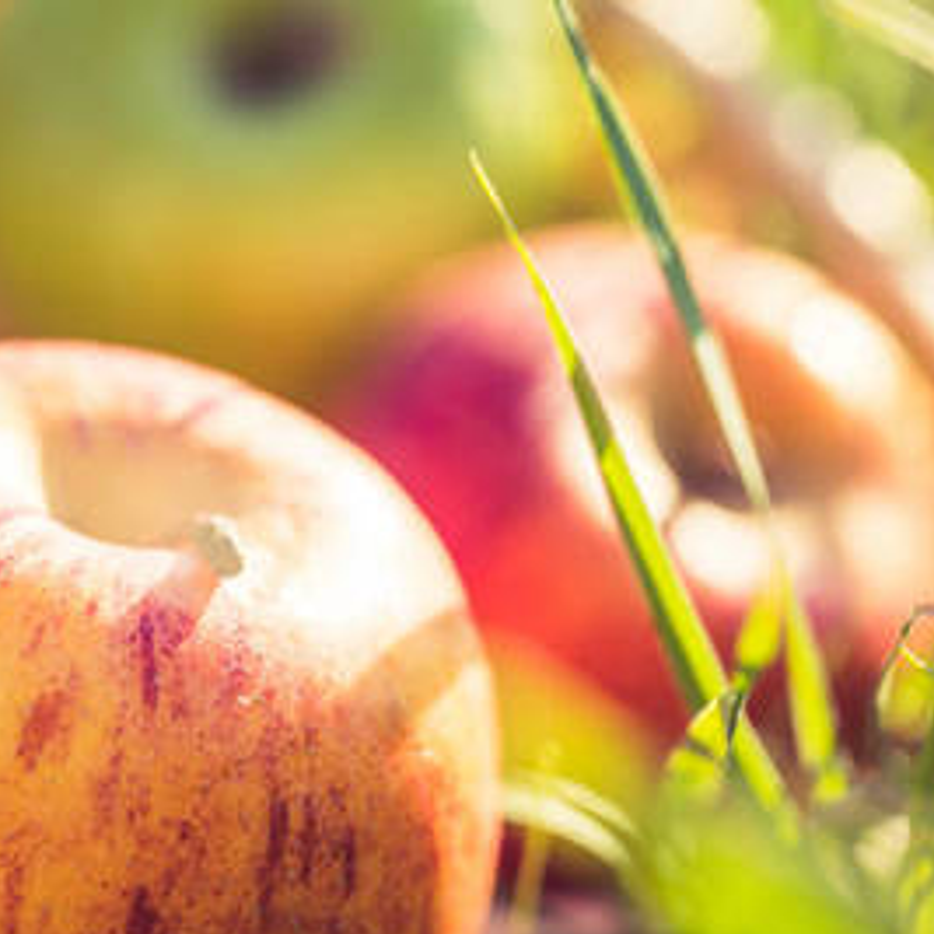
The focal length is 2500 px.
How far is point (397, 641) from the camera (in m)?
0.209
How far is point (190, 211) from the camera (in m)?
0.339
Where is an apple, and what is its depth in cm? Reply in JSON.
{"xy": [554, 505], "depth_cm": 27.4}
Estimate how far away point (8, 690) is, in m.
0.196
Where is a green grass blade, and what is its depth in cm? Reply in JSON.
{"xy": [641, 526], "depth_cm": 20.2}
